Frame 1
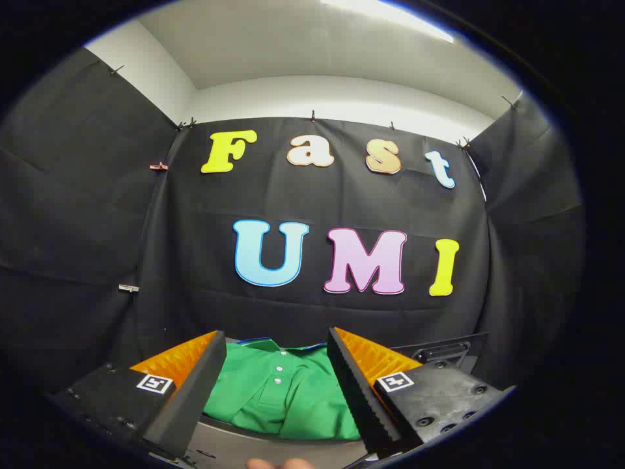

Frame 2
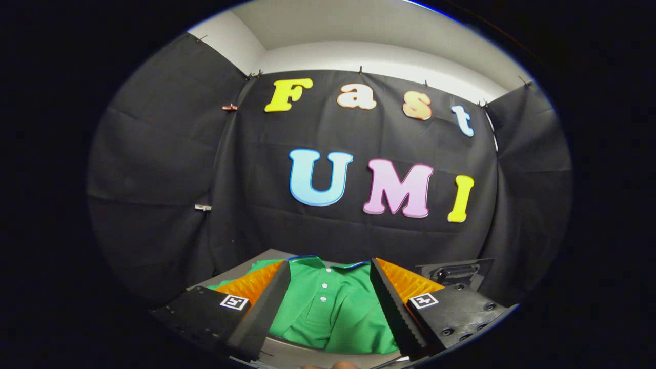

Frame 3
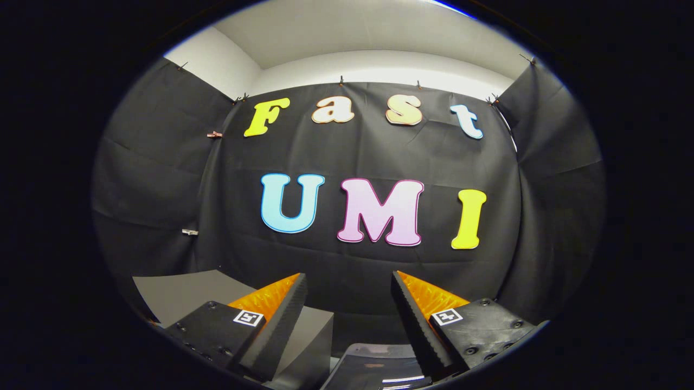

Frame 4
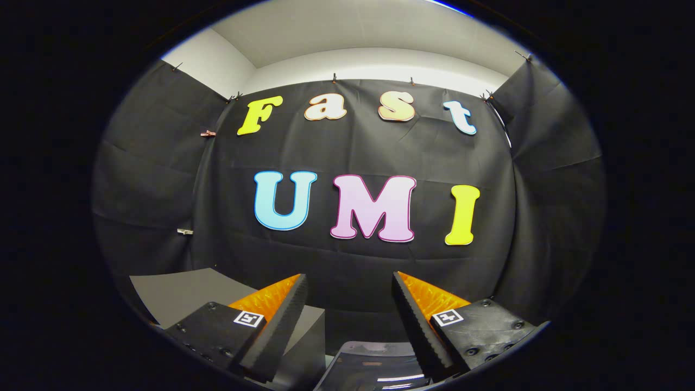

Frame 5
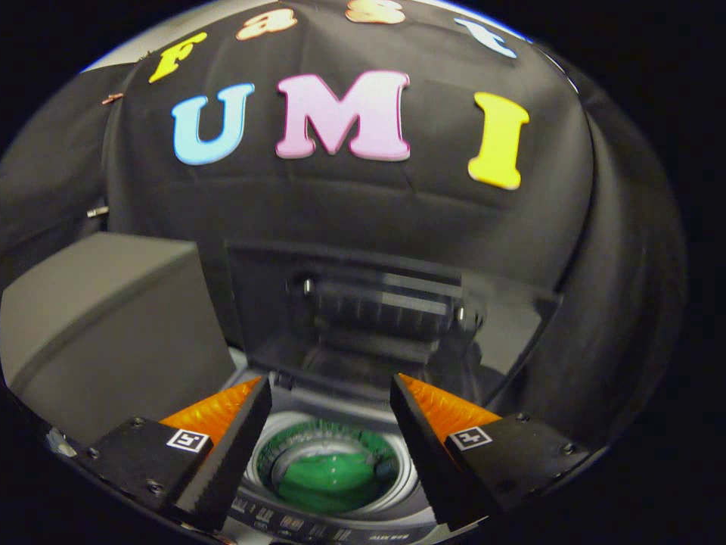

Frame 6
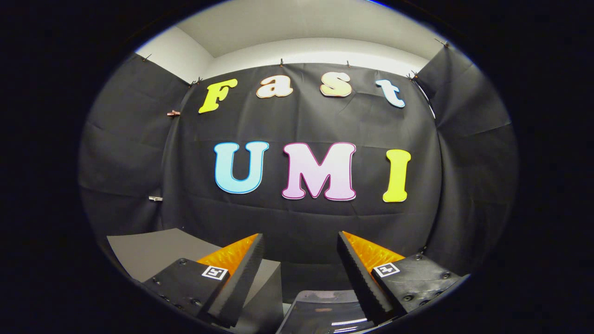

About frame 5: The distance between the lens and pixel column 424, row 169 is 2.2 ft.
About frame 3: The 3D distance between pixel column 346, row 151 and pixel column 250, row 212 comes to 2.3 ft.
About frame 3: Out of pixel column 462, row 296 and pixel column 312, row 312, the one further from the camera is pixel column 462, row 296.
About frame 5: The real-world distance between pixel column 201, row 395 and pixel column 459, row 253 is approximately 2.7 ft.
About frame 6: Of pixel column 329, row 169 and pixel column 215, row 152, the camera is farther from pixel column 215, row 152.
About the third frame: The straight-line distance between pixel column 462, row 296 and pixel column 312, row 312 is 2.5 ft.
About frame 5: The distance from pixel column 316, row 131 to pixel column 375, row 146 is 0.6 ft.
